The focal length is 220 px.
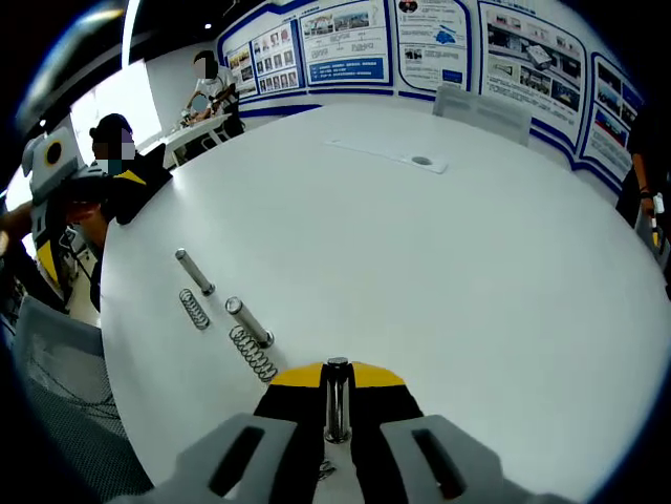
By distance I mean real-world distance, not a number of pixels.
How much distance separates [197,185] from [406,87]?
6.945 ft

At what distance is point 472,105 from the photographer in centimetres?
61.6

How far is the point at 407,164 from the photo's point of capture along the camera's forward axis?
36.5cm

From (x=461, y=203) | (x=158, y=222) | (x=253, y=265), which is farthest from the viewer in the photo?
(x=158, y=222)

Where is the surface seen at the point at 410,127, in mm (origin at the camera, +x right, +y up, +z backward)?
(212, 393, -557)

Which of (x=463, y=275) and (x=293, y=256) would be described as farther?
(x=293, y=256)

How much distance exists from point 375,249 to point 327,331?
10.0 centimetres

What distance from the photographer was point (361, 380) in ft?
0.28

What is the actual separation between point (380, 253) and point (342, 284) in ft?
0.17

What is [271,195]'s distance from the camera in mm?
320

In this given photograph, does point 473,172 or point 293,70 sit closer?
point 473,172

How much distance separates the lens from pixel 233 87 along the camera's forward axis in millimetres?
1713

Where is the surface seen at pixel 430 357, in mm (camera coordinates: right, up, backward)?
(68, -74, -145)

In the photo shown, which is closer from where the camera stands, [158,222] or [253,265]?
[253,265]

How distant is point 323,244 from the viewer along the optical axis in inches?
9.31

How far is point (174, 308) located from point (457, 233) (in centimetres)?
33.3

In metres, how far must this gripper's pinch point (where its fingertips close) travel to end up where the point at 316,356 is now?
0.04

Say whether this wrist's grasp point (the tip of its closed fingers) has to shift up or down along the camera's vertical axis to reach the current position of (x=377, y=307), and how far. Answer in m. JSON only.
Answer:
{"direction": "up", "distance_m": 0.021}

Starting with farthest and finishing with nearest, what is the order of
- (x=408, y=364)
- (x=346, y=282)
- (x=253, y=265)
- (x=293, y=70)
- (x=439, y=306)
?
1. (x=293, y=70)
2. (x=253, y=265)
3. (x=346, y=282)
4. (x=439, y=306)
5. (x=408, y=364)

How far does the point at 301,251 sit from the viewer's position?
0.759 ft

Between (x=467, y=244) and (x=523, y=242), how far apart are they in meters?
0.10

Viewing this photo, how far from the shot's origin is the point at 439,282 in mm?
191

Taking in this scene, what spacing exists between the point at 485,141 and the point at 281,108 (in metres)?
3.21

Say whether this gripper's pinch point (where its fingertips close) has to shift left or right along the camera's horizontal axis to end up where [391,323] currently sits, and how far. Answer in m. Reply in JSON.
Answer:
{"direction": "right", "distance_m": 0.037}

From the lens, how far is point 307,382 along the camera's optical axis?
0.265 feet

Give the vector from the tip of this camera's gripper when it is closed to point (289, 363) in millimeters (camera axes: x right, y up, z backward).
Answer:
(-42, -17, -25)

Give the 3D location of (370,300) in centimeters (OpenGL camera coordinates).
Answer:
(2.6, -3.6, -18.5)
